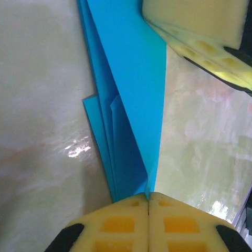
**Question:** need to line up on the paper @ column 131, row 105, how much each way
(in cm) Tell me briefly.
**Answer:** Move 0.7 cm left and 4.0 cm up.

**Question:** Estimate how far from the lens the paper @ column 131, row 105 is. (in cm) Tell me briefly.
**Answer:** It's about 8.0 cm away.

